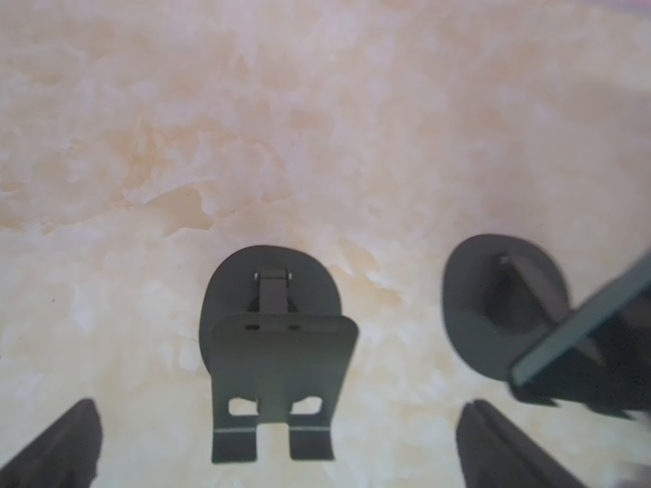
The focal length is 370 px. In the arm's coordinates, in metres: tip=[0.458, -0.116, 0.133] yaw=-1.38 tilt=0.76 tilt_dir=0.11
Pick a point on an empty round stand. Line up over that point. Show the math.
Empty round stand: at (282, 366)
Where the gripper would land: (263, 385)
Gap right in the picture: about 0.008 m
Gap up in the picture: about 0.008 m
Picture right, in the arm's axes = (cos(yaw), sin(yaw)) = (cos(-1.38), sin(-1.38)) = (0.190, -0.982)
Picture up, in the arm's axes = (-sin(yaw), cos(yaw)) = (0.982, 0.190)
Move = gap right * picture right + gap up * picture up = 0.008 * (0.190, -0.982) + 0.008 * (0.982, 0.190) = (0.009, -0.006) m
Target = tip + move = (0.458, -0.116) + (0.009, -0.006) = (0.467, -0.122) m
Length of the move = sqrt(0.009^2 + (-0.006)^2) = 0.011 m
Already lined up (within 0.02 m)? 0.011 < 0.02, so yes
